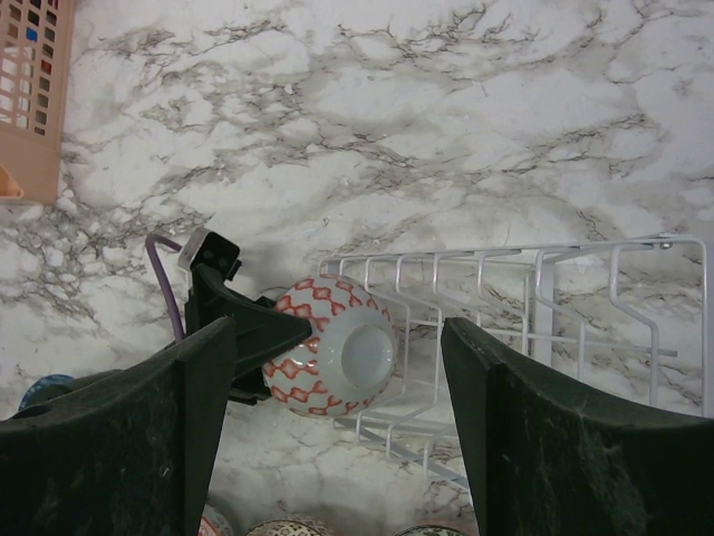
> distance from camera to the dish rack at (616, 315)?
Roughly 37.5 centimetres.
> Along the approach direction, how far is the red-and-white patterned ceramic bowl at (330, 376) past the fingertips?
Roughly 5.6 centimetres.
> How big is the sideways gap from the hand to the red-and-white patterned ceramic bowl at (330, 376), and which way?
Left 1.2 centimetres.
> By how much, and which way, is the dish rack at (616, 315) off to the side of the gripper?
Right 23.1 centimetres.
